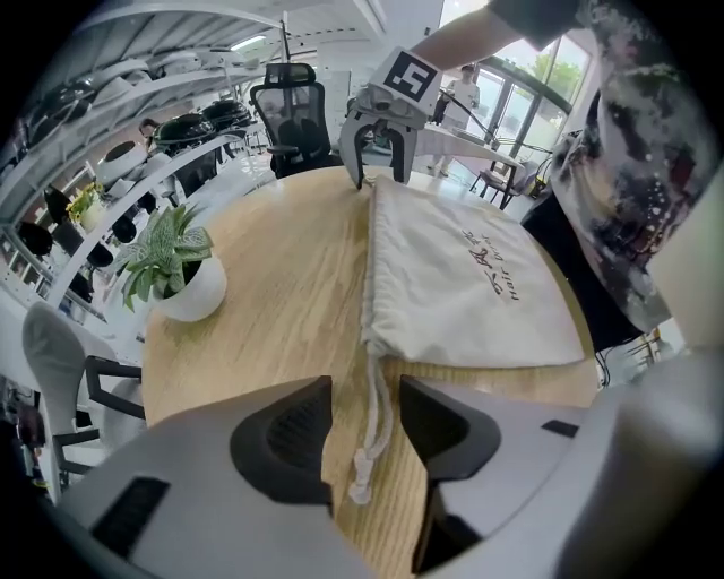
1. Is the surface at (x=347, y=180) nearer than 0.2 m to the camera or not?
No.
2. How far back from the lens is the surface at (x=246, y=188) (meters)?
1.042
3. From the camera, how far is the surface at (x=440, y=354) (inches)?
4.2
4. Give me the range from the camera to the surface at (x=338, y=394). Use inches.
4.0
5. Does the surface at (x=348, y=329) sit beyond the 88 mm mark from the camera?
Yes.
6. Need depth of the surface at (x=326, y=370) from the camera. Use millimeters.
109
